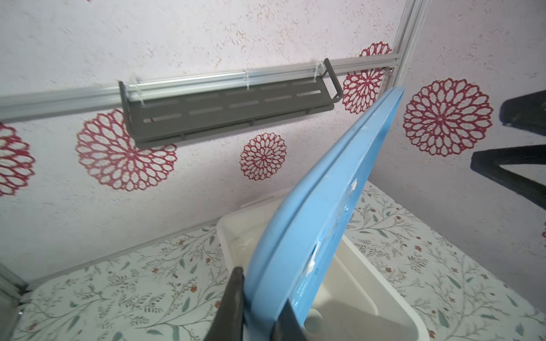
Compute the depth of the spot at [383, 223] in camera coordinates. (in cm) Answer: I'd say 61.7 cm.
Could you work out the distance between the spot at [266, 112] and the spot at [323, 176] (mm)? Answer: Straight line: 381 mm.
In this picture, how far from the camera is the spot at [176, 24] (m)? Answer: Depth: 0.379 m.
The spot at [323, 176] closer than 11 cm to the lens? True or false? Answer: True
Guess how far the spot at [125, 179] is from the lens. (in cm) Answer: Roughly 49.8 cm from the viewpoint.
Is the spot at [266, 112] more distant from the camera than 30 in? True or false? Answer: False
